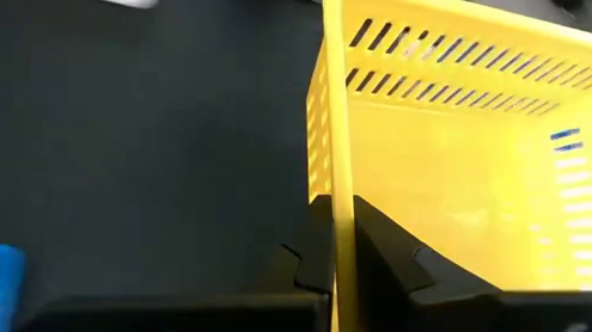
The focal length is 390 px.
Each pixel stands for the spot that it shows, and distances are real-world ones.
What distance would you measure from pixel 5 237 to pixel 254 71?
1.050ft

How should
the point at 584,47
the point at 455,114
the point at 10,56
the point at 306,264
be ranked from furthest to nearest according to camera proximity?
1. the point at 10,56
2. the point at 455,114
3. the point at 584,47
4. the point at 306,264

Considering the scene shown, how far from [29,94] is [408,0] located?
40.6cm

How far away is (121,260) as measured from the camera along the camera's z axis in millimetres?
374

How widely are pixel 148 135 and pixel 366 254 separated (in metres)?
0.394

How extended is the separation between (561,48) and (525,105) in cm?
4.6

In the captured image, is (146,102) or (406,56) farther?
(146,102)

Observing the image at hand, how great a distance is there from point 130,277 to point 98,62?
0.239 metres

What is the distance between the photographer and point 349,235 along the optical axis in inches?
3.61

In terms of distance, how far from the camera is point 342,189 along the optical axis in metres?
0.097

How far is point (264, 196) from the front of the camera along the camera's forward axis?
1.491 ft

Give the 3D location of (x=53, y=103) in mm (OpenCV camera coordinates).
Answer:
(-248, -64, 404)

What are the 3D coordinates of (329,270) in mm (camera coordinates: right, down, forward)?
(6, 18, 67)

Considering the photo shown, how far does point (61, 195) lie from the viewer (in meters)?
0.376

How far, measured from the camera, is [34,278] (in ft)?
1.127

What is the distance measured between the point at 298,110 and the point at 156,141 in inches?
7.30

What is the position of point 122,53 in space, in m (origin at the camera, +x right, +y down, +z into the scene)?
(-0.201, -0.131, 0.454)

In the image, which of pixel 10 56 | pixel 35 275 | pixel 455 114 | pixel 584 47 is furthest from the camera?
pixel 10 56

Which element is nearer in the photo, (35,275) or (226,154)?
(35,275)

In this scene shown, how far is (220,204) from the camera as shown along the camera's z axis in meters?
0.432

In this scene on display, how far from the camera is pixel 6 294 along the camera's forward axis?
30.5cm

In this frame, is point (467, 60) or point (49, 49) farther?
point (49, 49)

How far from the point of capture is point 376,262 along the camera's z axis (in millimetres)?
74
